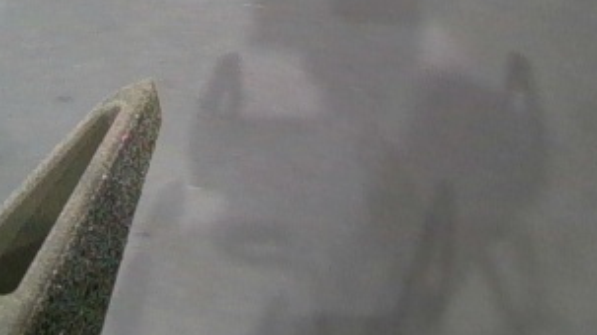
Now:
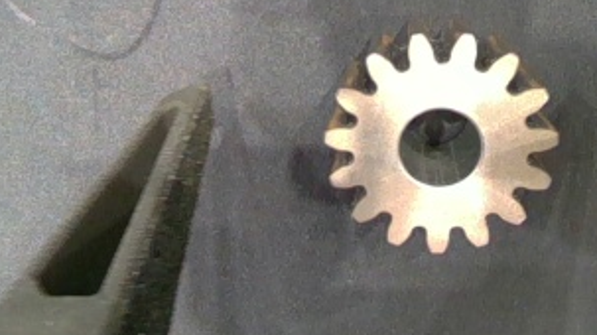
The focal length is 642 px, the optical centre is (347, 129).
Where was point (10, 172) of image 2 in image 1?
out of view
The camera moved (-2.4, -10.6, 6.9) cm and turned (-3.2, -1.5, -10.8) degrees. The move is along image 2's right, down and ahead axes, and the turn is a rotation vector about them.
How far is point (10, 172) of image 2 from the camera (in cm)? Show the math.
Match in image 1: out of view, so can't triangulate
Depth by eye: about 15.2 cm
